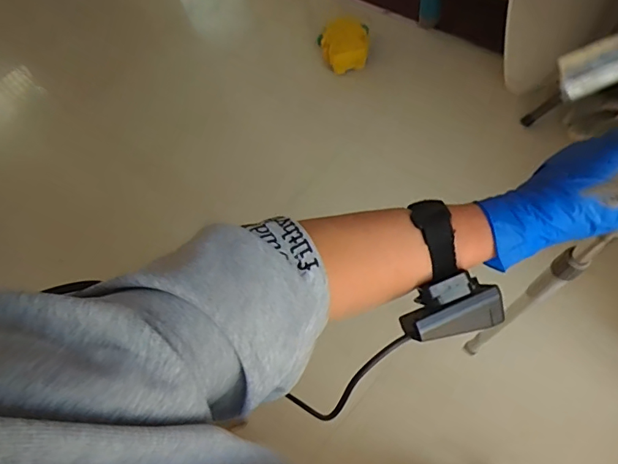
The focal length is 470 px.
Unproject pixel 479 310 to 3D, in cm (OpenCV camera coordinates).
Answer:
(12.1, 5.6, 33.3)

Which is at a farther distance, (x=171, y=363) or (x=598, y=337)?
(x=598, y=337)

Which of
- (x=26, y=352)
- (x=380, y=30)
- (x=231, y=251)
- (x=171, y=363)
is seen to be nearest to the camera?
(x=26, y=352)

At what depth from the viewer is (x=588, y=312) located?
106.4cm

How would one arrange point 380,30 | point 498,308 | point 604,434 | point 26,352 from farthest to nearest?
point 380,30 > point 604,434 > point 498,308 > point 26,352

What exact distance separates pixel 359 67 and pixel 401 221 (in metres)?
1.506

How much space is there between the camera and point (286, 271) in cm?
28.3

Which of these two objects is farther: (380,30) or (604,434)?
(380,30)

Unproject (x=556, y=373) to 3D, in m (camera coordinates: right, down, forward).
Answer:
(0.556, 0.318, 1.058)

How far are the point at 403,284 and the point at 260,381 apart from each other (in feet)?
0.406

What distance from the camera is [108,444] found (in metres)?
0.172

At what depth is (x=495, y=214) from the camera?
0.336 m

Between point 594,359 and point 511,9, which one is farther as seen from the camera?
point 511,9

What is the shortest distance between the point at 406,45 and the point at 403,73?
0.321 ft

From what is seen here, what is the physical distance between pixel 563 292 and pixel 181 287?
1.057 metres

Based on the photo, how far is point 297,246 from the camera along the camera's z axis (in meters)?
0.304

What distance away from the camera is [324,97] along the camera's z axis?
1.720m

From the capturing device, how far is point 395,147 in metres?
1.809

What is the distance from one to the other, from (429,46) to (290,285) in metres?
1.667

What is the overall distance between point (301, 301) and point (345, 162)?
5.044 ft

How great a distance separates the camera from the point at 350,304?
335 millimetres

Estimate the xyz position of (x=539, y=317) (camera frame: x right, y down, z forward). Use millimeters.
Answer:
(529, 195, 1076)

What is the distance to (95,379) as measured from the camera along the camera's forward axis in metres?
0.187
